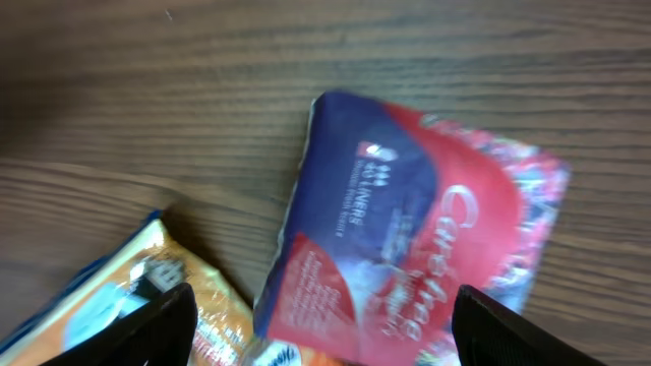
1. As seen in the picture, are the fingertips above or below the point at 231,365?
above
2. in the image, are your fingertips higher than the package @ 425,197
no
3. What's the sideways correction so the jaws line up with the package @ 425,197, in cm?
right: 4.6
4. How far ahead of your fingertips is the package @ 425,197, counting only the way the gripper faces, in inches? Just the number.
2.4
